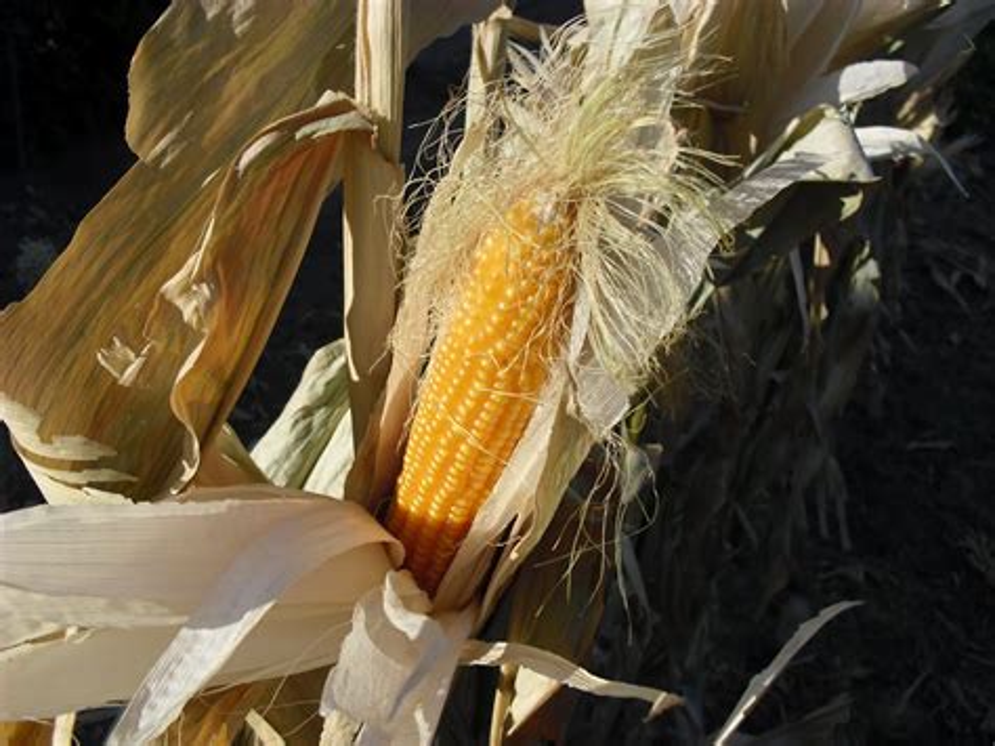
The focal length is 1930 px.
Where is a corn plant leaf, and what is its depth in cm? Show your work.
Pixel: (563, 673)
Edges: (464, 646), (681, 702)
Size in pixels = sqrt((681 - 464)^2 + (702 - 646)^2) = 224 px
True size ≈ 9.8 cm
Depth = focal length * true size / size in pixels = 1930 * 9.8 / 224 = 84.4 cm
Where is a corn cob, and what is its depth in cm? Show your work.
Pixel: (483, 381)
Edges: (416, 578), (546, 204)
Size in pixels = sqrt((546 - 416)^2 + (578 - 204)^2) = 396 px
True size ≈ 16.2 cm
Depth = focal length * true size / size in pixels = 1930 * 16.2 / 396 = 79.0 cm
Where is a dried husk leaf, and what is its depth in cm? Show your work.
Pixel: (307, 421)
Edges: (276, 484), (343, 341)
Size in pixels = sqrt((343 - 276)^2 + (484 - 341)^2) = 158 px
True size ≈ 8.1 cm
Depth = focal length * true size / size in pixels = 1930 * 8.1 / 158 = 98.9 cm
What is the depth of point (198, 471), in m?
0.840
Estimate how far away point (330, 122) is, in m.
0.804
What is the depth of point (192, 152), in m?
0.848
